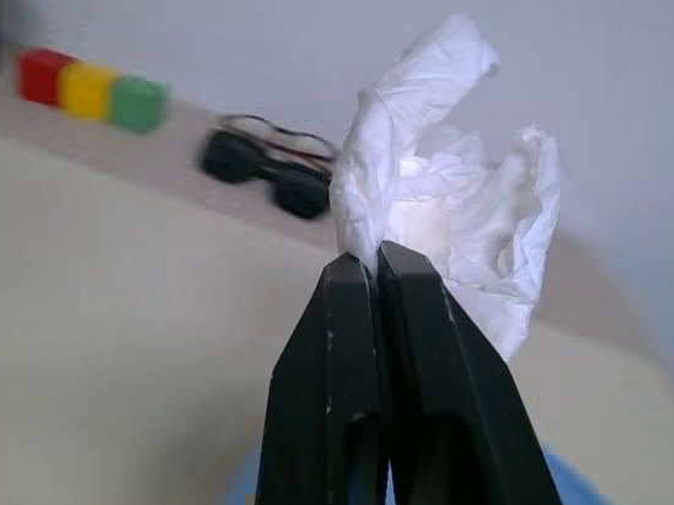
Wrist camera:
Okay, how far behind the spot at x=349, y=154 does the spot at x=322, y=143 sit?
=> 18.5 inches
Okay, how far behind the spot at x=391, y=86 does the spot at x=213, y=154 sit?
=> 13.3 inches
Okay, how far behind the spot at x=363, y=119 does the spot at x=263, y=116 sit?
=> 18.4 inches
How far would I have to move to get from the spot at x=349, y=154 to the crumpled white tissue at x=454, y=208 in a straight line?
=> 1.9 inches
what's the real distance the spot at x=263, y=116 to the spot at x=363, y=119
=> 19.5 inches
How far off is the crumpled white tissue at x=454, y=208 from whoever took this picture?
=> 5.4 inches
